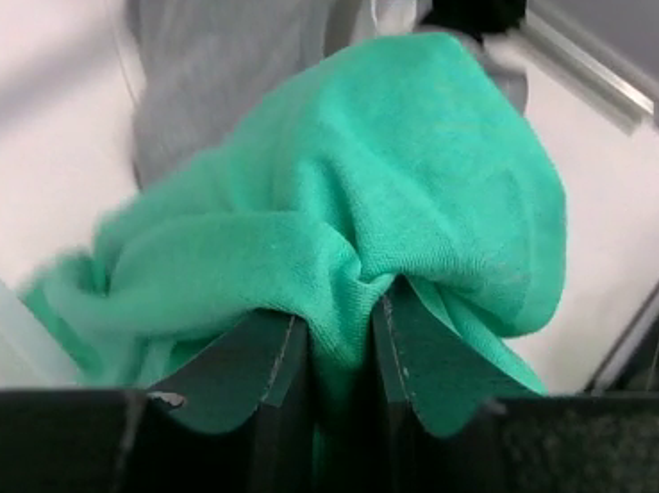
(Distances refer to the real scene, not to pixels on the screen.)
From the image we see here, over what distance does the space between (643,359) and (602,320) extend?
44 mm

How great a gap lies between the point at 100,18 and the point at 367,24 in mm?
304

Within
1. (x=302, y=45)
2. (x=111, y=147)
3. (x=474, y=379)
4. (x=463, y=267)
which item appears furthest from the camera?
(x=111, y=147)

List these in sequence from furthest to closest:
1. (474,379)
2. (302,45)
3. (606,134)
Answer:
1. (606,134)
2. (302,45)
3. (474,379)

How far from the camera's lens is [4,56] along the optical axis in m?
0.606

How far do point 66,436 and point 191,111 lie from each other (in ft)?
1.688

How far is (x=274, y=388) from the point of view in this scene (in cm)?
8.0

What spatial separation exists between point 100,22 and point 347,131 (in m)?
0.579

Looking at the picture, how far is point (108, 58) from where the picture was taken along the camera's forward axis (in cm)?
61.8

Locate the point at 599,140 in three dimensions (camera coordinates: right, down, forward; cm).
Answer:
(25.5, -10.0, 64.7)

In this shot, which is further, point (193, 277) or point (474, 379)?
point (193, 277)

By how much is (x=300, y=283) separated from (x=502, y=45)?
0.632 m

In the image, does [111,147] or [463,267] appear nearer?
[463,267]

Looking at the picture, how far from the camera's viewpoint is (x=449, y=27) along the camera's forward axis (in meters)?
0.653

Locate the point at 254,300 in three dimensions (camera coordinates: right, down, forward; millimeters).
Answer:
(-11, 8, 108)

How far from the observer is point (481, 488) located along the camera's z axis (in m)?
0.036

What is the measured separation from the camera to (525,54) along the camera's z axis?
2.217 ft

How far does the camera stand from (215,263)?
11.9cm

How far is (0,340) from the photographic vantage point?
43.0 cm

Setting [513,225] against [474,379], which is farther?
[513,225]

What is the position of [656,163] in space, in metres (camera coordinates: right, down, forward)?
(0.308, -0.078, 0.643)

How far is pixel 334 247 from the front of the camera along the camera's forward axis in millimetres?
112

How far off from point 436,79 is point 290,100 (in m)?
0.030
